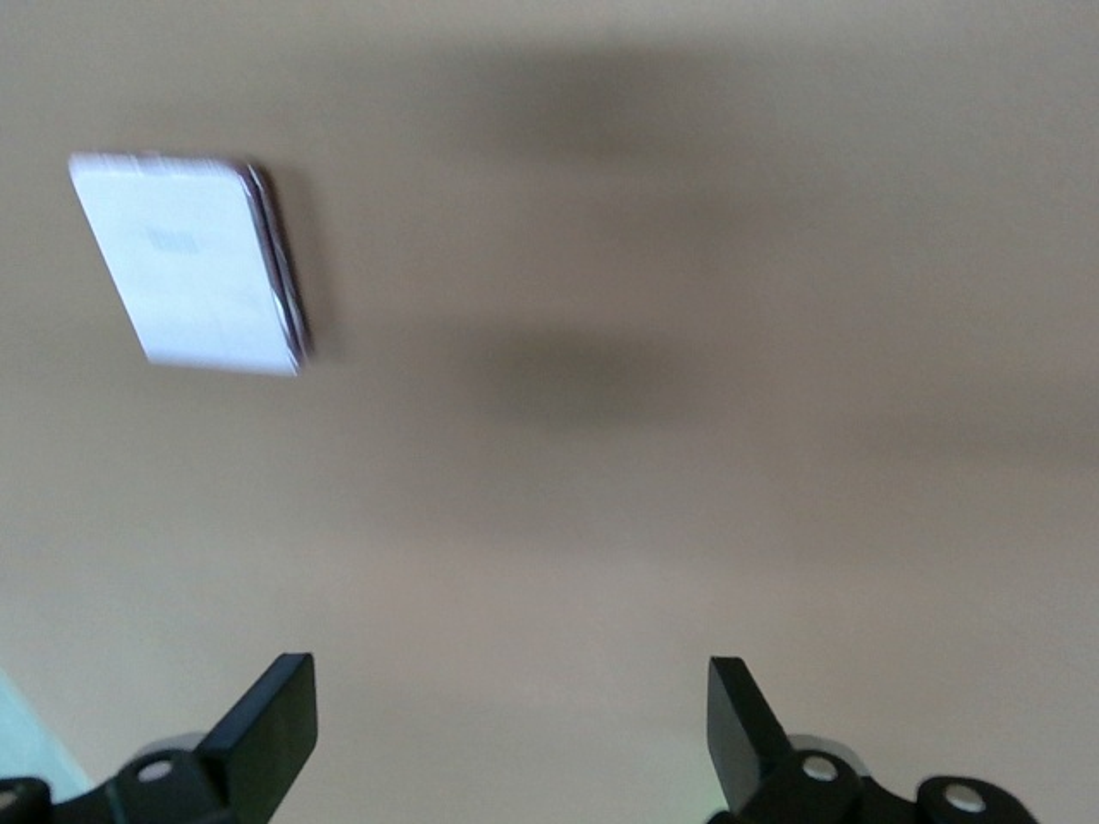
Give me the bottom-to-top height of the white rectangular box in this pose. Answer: 0.6 inches.
